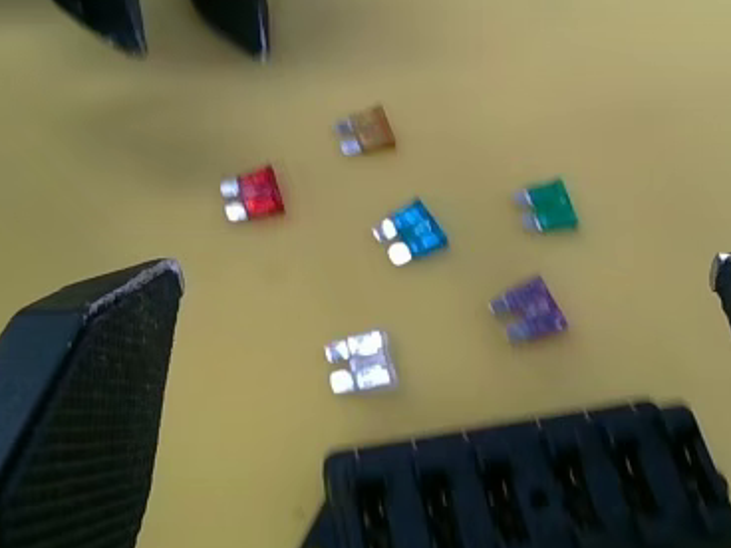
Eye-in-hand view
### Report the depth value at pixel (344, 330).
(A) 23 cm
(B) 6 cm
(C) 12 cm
(A)

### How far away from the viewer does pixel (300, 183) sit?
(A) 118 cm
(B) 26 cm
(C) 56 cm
(B)

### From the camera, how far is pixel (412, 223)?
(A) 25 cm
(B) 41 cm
(A)

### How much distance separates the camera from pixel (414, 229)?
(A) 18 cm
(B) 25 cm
(B)

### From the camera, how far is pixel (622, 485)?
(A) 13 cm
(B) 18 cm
(B)

